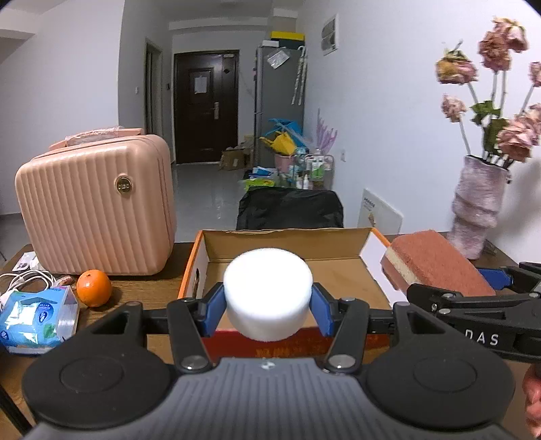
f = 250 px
Question: What depth would a depth sensor at the camera report for the white foam puck at <268, 293>? In inches, please. Return JSON.
Answer: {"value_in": 5.3}

Question: How far does the surface at <287, 249> lie from the point of view of this shot? In inches, please. Return JSON.
Answer: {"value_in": 18.3}

Question: Is it the cardboard box at <338, 237> or the pink suitcase at <95, 206> that's closer to the camera? Return JSON.
Answer: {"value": "pink suitcase"}

Question: Check which of the surface at <385, 245> and the surface at <402, 191> is farther from the camera. Return JSON.
Answer: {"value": "surface at <402, 191>"}

Question: Looking at this photo, would you say the surface at <159, 253> is nearer to the camera than the surface at <83, 86>? Return JSON.
Answer: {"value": true}

Question: Depth of the surface at <150, 321> from the viewer? In inches, please. Return JSON.
Answer: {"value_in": 3.7}

Question: need distance the surface at <150, 321> to the white foam puck at <268, 293>
In inches, please. Return JSON.
Answer: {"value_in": 2.6}

Question: How far off is the surface at <236, 113> from whoever took this picture? In inches, please. Return JSON.
Answer: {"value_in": 166.1}

